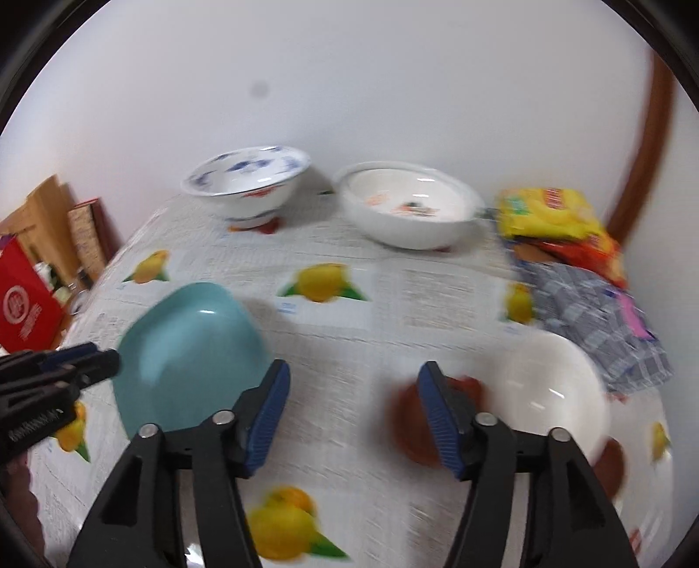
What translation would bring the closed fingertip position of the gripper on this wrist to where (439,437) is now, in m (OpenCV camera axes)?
(0.028, 0.011, -0.049)

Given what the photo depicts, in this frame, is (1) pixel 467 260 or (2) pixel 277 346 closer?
(2) pixel 277 346

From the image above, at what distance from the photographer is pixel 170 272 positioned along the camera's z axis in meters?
0.28

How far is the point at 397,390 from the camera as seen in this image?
21.6 centimetres

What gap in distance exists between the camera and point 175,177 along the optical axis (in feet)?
1.36

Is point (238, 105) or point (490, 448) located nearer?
point (490, 448)

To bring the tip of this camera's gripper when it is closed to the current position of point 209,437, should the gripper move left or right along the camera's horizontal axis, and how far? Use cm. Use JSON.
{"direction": "left", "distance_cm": 4.3}

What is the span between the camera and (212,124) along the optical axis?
13.84 inches

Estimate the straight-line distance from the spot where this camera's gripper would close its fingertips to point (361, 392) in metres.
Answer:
0.09

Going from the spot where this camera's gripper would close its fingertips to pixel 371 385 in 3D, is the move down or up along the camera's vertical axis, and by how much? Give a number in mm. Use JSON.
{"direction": "down", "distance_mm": 37}

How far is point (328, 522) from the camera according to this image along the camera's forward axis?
0.459 feet

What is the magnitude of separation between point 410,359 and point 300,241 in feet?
0.67

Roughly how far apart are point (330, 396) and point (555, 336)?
202 mm

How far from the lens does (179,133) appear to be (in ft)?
1.16

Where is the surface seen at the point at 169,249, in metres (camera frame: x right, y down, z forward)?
(-0.265, -0.069, 0.315)

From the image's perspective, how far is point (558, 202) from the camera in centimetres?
32.3

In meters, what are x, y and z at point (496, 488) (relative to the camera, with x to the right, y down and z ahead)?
(0.034, 0.046, 0.046)

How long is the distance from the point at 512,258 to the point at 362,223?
236 millimetres

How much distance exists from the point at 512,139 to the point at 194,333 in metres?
0.54

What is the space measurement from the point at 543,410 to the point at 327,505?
21.5cm

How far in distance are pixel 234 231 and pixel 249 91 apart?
0.24 metres

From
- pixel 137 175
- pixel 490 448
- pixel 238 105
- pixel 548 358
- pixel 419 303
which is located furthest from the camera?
pixel 137 175

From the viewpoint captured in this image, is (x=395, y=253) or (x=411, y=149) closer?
(x=395, y=253)

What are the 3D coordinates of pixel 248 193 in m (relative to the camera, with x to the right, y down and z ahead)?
(-0.123, -0.121, 0.279)

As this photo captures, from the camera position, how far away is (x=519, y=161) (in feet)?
1.24

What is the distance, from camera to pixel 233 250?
322mm

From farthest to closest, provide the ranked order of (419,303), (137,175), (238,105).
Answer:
(137,175)
(238,105)
(419,303)
